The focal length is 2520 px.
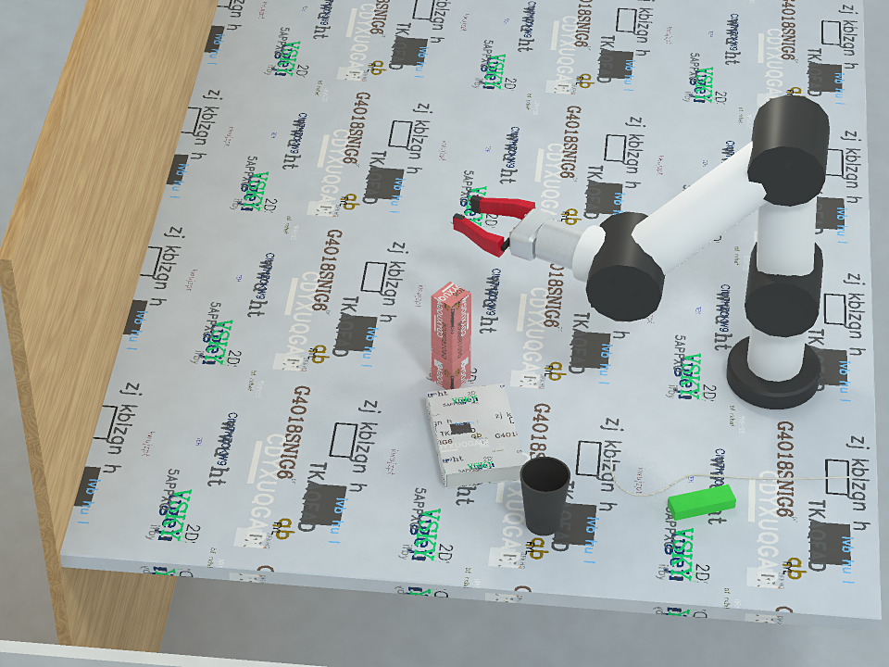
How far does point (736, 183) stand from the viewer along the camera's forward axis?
11.722 feet

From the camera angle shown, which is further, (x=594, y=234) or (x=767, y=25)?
(x=767, y=25)

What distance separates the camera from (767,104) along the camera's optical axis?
3612 mm

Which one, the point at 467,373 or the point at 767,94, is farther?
the point at 767,94

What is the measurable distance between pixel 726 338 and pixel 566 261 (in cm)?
41.2

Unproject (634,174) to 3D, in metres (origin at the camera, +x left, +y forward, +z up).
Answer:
(-0.322, 4.263, 0.269)

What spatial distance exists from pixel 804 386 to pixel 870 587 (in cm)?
38.0

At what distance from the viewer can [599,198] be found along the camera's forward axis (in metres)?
4.217

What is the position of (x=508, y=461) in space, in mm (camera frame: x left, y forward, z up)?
(-95, 3728, -190)

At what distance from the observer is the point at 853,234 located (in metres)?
4.150

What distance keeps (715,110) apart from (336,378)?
3.038ft

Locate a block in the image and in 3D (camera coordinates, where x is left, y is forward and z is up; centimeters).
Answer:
(701,502), at (-37.6, 368.7, -24.8)

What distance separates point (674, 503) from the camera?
3.686 m

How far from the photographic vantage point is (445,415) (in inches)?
149.57

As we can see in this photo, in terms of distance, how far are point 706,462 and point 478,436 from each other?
34.4 centimetres

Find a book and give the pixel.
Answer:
[474, 435]

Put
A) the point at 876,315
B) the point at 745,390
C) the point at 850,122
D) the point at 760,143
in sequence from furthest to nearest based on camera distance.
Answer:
the point at 876,315 → the point at 850,122 → the point at 745,390 → the point at 760,143

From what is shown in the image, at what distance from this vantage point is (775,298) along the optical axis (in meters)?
3.711

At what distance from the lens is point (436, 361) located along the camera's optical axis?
12.666 ft
